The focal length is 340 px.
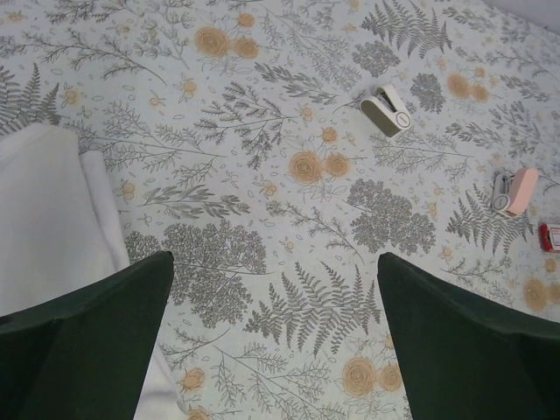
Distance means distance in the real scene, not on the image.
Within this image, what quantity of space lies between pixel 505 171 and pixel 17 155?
0.588m

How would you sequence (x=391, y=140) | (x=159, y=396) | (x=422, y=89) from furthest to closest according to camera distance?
(x=422, y=89), (x=391, y=140), (x=159, y=396)

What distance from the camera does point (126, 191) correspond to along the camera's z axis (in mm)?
331

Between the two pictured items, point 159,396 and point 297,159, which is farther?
point 297,159

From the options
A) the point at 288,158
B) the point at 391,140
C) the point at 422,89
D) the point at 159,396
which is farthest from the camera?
the point at 422,89

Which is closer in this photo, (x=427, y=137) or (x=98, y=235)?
(x=98, y=235)

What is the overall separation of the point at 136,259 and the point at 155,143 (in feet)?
0.392

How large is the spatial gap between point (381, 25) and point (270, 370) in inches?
18.49

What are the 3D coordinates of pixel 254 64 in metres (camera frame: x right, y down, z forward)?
(-0.033, -0.178, 0.403)

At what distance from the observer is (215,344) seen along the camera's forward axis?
1.076 feet

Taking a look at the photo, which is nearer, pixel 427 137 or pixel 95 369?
pixel 95 369

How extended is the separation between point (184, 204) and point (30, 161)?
13.5cm

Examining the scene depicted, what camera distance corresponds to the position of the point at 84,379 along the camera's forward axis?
8.2 centimetres

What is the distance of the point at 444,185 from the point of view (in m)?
0.452

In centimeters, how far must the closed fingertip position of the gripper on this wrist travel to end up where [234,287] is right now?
20.7

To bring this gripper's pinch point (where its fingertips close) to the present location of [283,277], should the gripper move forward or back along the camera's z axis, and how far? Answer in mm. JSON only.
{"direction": "forward", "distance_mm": 212}

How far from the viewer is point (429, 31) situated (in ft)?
1.651

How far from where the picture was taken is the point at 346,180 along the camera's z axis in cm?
40.8

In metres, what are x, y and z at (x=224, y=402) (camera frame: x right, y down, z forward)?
(-0.055, 0.178, 0.320)

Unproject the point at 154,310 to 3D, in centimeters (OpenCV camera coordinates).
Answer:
(-4.8, 3.6, 12.7)

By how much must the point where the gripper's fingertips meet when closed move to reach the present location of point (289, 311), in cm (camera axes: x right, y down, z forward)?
(1.1, 8.3, 20.6)

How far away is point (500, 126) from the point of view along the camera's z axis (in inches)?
19.99

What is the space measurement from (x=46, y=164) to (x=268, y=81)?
246 millimetres

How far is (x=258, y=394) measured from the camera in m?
0.330

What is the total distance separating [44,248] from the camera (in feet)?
0.930

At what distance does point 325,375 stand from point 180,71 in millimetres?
363

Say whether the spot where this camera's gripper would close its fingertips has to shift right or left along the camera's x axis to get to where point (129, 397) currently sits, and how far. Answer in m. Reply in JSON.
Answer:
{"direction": "left", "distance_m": 0.045}
